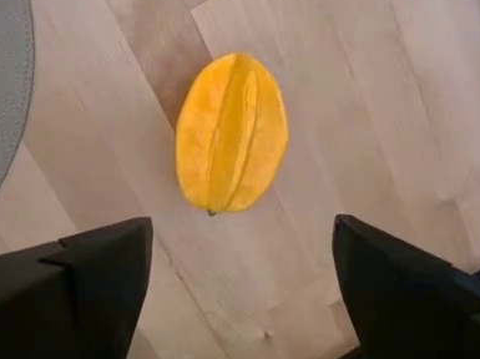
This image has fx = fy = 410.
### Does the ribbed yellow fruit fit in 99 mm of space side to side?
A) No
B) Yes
B) Yes

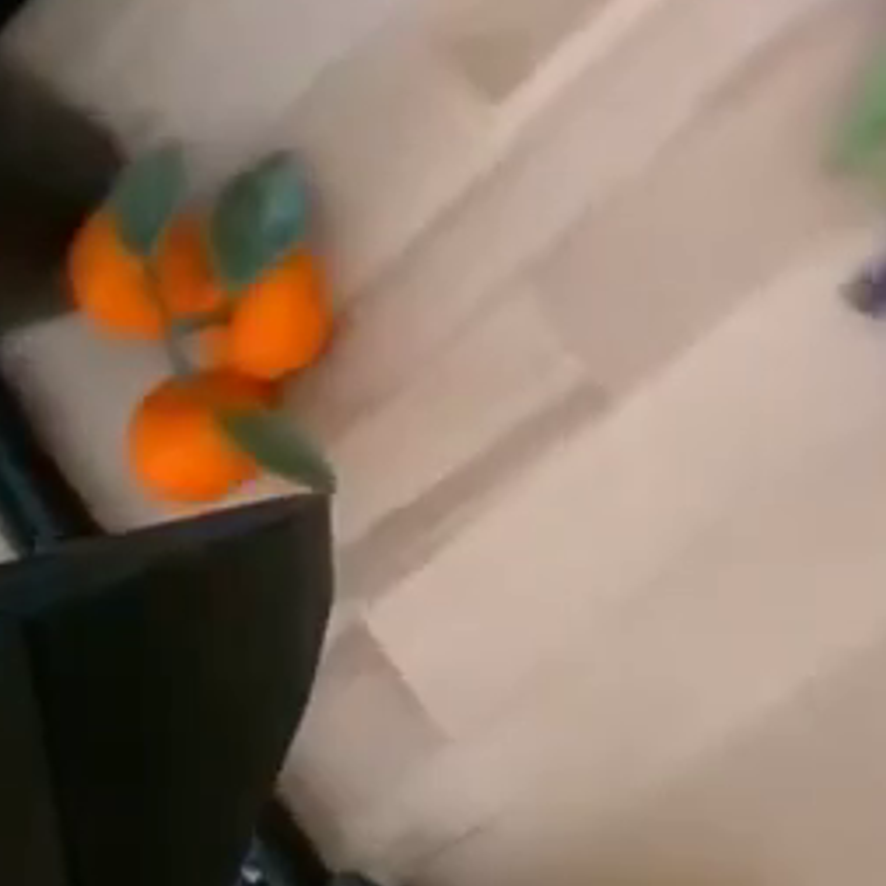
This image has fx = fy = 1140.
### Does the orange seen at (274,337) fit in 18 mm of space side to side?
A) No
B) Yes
A) No

